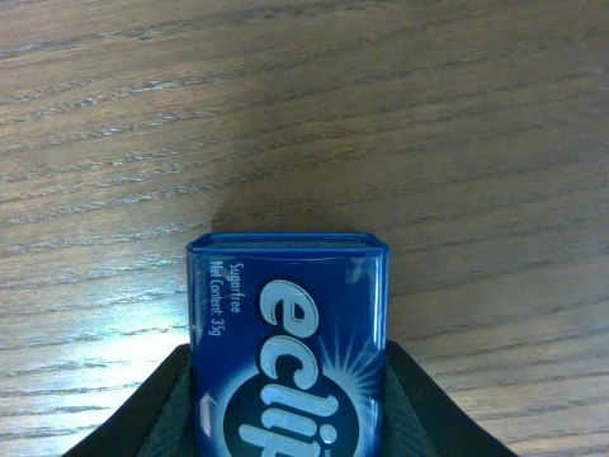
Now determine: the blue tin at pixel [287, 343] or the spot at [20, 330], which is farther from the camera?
spot at [20, 330]
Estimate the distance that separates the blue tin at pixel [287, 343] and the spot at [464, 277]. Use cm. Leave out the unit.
4.8
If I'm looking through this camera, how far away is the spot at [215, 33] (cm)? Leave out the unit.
9.0
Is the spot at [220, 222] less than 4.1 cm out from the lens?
nope
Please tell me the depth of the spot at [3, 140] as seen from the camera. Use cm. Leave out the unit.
9.2
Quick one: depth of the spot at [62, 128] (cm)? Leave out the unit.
9.2
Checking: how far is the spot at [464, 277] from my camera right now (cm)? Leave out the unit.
9.9
